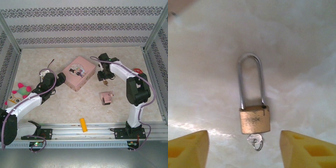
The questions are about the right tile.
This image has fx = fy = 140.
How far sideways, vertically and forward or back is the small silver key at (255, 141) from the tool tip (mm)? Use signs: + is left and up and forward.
[-12, -54, 42]
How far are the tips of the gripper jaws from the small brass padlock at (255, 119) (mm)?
43
